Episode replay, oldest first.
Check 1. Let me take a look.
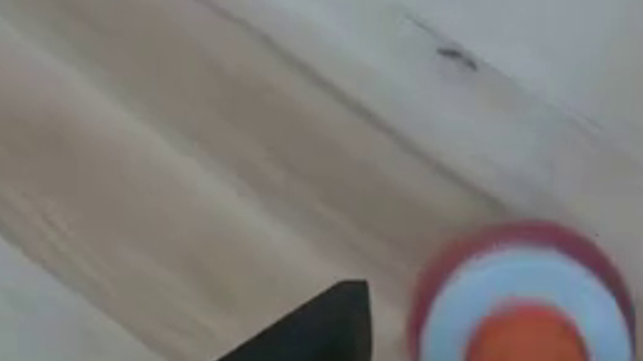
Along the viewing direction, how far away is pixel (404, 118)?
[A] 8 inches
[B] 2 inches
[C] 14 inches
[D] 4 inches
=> [A]
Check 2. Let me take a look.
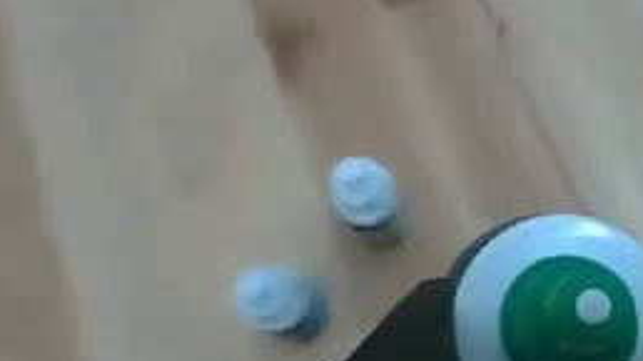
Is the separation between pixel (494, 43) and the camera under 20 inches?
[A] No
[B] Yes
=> [B]
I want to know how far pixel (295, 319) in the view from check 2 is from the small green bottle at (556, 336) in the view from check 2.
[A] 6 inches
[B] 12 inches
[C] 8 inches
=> [A]
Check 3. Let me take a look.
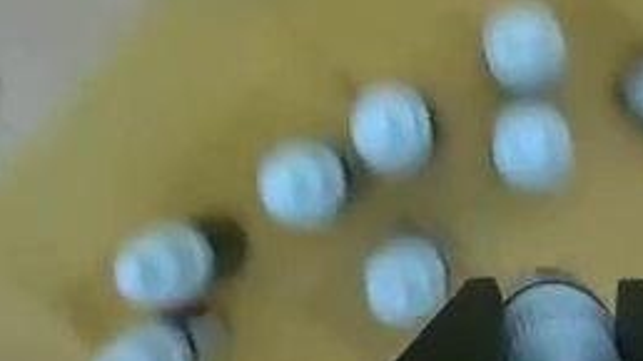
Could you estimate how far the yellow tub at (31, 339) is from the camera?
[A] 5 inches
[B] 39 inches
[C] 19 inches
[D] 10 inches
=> [D]
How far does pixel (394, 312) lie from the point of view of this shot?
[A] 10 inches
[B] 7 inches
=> [B]
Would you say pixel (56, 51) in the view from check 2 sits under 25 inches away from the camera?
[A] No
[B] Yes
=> [B]
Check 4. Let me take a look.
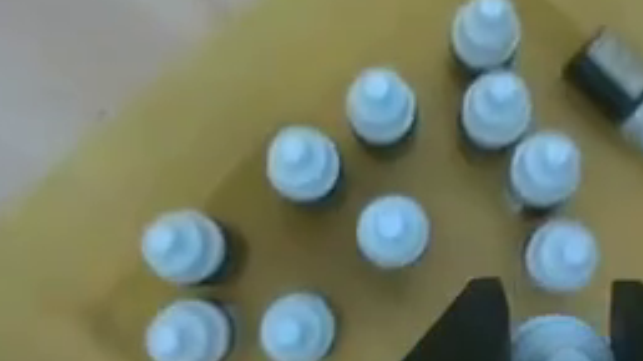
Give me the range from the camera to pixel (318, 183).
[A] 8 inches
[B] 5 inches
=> [A]
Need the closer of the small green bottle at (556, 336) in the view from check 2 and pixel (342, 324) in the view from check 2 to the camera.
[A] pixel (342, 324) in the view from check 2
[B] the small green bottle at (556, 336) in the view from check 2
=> [B]
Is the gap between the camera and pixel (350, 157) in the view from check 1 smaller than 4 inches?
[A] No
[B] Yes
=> [A]
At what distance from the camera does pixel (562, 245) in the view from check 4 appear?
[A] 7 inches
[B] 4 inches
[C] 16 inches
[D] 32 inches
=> [A]
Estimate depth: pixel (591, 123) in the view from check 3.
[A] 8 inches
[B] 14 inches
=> [A]
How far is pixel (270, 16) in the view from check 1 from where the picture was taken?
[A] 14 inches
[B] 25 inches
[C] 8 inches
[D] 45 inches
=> [C]
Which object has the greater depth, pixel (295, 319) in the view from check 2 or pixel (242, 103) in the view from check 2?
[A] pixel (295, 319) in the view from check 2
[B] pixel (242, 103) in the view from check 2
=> [B]
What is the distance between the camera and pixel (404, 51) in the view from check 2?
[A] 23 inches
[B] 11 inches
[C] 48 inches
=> [B]
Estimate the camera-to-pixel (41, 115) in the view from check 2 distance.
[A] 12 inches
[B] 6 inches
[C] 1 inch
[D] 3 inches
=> [A]
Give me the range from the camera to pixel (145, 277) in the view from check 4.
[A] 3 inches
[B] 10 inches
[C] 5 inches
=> [B]
